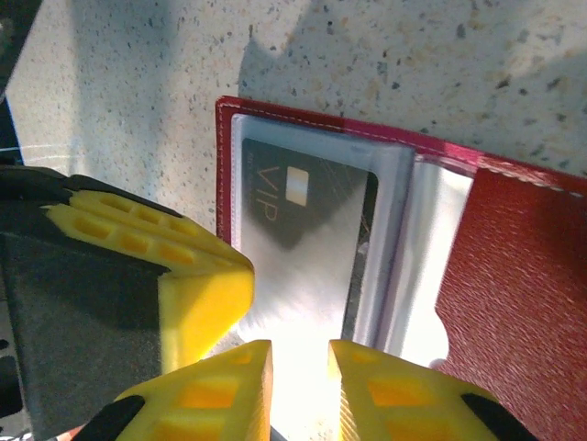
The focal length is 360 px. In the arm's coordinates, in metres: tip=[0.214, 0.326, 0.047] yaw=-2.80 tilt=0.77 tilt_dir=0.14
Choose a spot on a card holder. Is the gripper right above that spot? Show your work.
Card holder: at (483, 303)
Spot straight below the gripper: (367, 310)
Offset right in the picture: about 0.033 m
Offset up in the picture: about 0.014 m
Picture right, in the arm's axes = (cos(yaw), sin(yaw)) = (cos(-2.80), sin(-2.80)) = (-0.942, -0.335)
Picture up, in the arm's axes = (-sin(yaw), cos(yaw)) = (0.335, -0.942)
Move = offset right * picture right + offset up * picture up = 0.033 * (-0.942, -0.335) + 0.014 * (0.335, -0.942) = (-0.026, -0.024) m
New position = tip + move = (0.214, 0.326) + (-0.026, -0.024) = (0.188, 0.302) m
Length of the move = sqrt((-0.026)^2 + (-0.024)^2) = 0.035 m
Lined up (within 0.02 m)? 0.035 >= 0.02, so no
